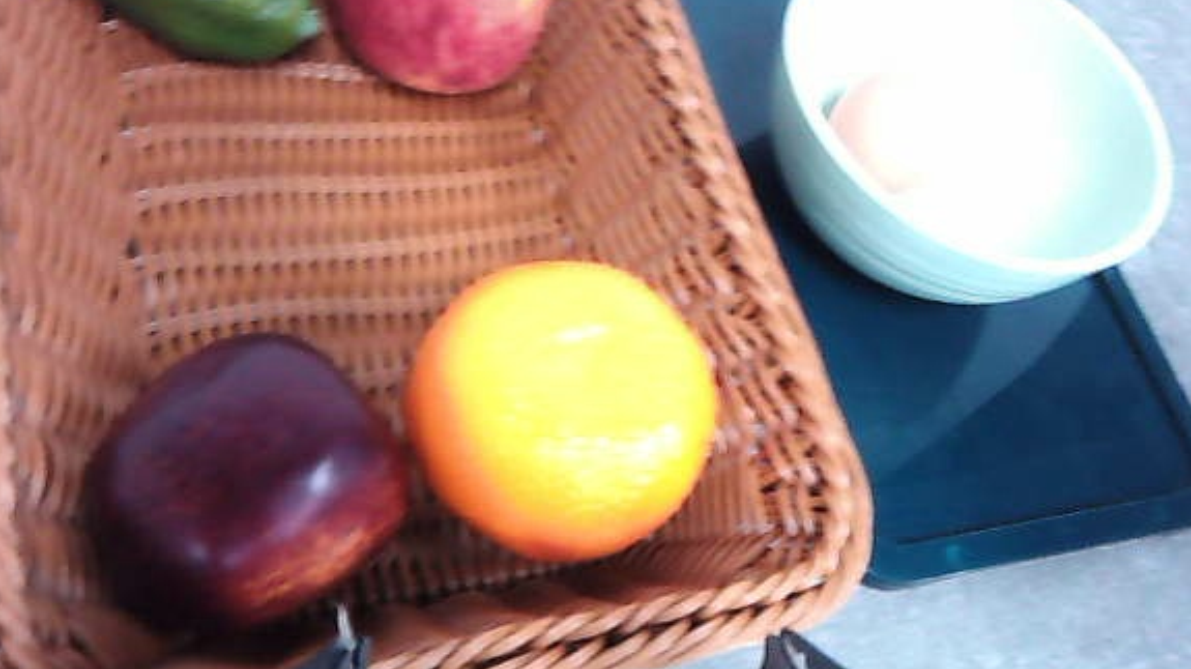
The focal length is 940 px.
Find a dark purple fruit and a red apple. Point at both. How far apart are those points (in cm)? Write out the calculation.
Dark purple fruit: pixel (247, 479), depth ≈ 18.9 cm
Red apple: pixel (440, 13), depth ≈ 27.0 cm
Difference in the image plane ≈ 13.2 cm
Depth difference = 27.0 - 18.9 = 8.1 cm
Straight-line distance = sqrt(difference in the image plane^2 + depth difference^2) = sqrt(13.2^2 + 8.1^2) = 15.5 cm
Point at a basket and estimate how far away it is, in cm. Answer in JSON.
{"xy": [141, 204], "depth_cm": 27.2}
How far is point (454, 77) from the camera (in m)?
0.289
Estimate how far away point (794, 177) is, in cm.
31.7
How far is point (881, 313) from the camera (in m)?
0.341
